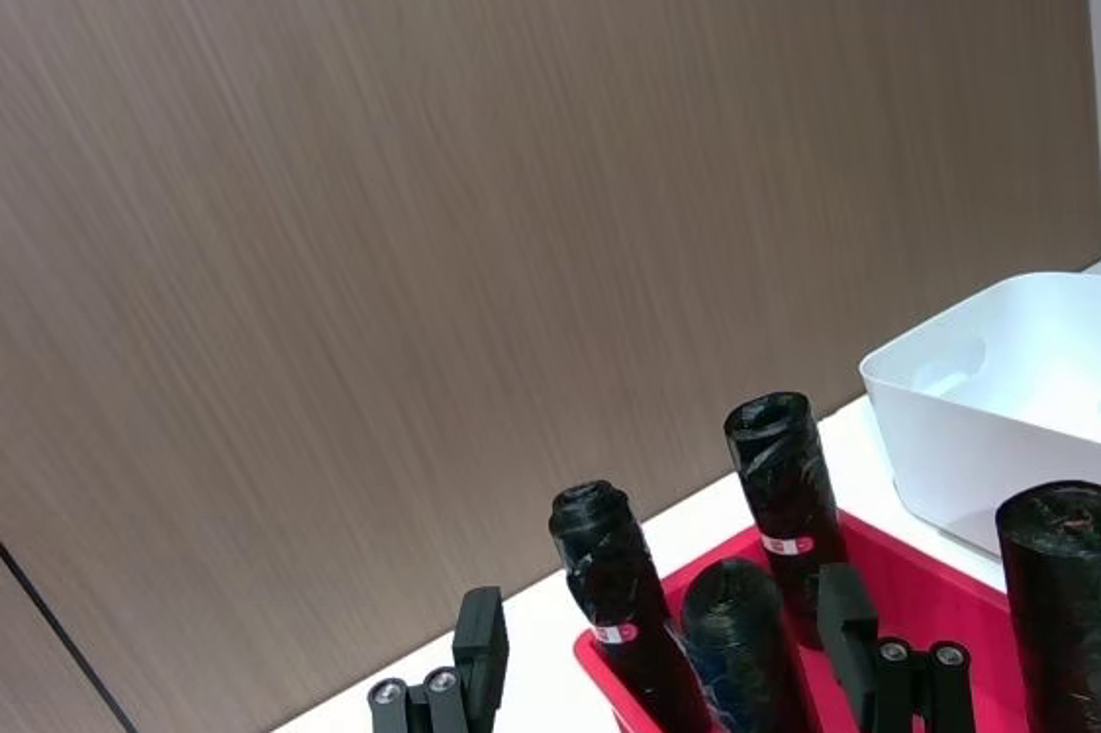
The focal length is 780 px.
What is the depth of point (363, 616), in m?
0.55
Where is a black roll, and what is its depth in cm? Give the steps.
Position in the image: (612, 575)
Endpoints: (594, 633), (664, 608)
Apparent size = √((664 - 594)² + (633 - 608)²) = 74 px
True size ≈ 3.7 cm
Depth = focal length · true size / apparent size = 780 · 3.7 / 74 = 39.0 cm
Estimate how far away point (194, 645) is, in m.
0.50
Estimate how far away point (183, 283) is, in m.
0.46
